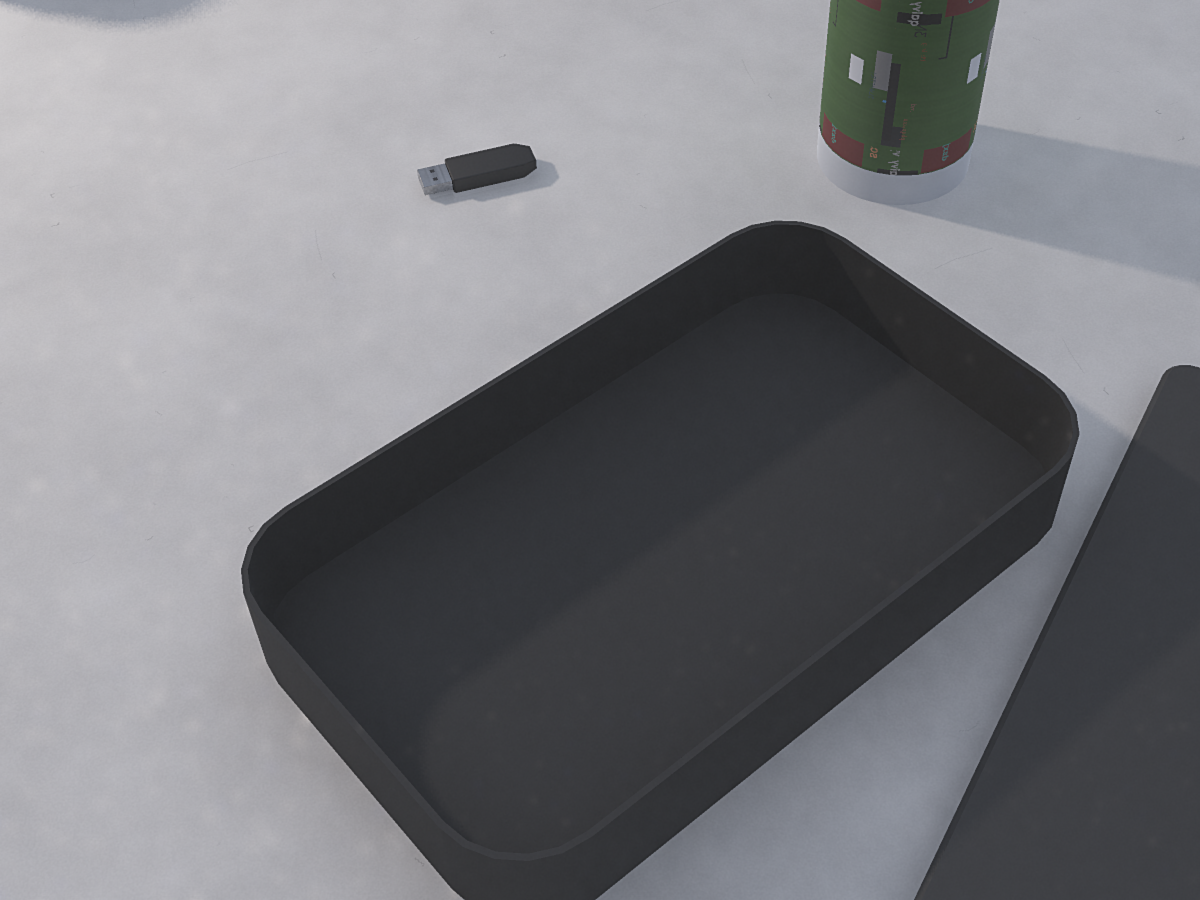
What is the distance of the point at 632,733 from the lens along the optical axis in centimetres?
48.0

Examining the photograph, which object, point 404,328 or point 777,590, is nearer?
point 777,590

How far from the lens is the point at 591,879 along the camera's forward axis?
0.439 m

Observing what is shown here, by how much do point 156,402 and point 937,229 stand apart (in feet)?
1.000

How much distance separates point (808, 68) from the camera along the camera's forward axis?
2.294 ft

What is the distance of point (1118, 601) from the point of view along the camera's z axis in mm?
496

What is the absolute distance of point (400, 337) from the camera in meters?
0.598

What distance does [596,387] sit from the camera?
0.571 metres

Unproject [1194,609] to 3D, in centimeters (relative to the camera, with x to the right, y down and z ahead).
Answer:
(18.3, 4.9, 49.3)

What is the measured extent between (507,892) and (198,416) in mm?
227

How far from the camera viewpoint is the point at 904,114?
605 millimetres

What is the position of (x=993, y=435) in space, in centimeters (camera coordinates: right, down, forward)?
(13.6, -0.5, 55.4)

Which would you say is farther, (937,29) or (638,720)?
(937,29)

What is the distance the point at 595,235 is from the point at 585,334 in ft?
0.314

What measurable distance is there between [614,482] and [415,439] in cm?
7.1

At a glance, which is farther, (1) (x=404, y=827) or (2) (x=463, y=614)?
(2) (x=463, y=614)

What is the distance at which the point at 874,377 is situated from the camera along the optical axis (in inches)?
22.56

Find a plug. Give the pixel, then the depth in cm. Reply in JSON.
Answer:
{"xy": [478, 169], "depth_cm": 64.9}
